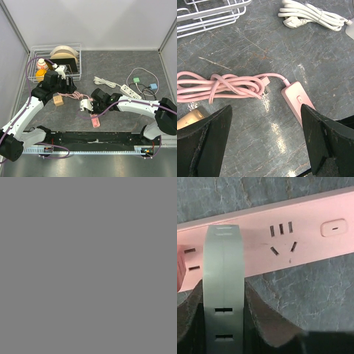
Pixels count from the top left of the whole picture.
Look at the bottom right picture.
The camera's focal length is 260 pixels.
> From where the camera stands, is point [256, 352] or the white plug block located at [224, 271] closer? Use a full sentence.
Between point [256, 352] and the white plug block located at [224, 271], the one more in the foreground is point [256, 352].
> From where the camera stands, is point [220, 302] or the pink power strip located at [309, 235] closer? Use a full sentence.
Between point [220, 302] and the pink power strip located at [309, 235], the one more in the foreground is point [220, 302].
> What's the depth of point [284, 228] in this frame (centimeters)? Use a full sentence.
The z-distance from the camera to point [284, 228] is 17.5 cm.
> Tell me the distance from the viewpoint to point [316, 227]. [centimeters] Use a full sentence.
The depth of point [316, 227] is 17.9 cm.
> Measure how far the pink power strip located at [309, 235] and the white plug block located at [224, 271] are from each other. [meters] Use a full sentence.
Measured point to point, the pink power strip located at [309, 235] and the white plug block located at [224, 271] are 0.092 m apart.
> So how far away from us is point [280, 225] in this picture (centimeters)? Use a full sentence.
From the lens, point [280, 225] is about 17.4 cm away.
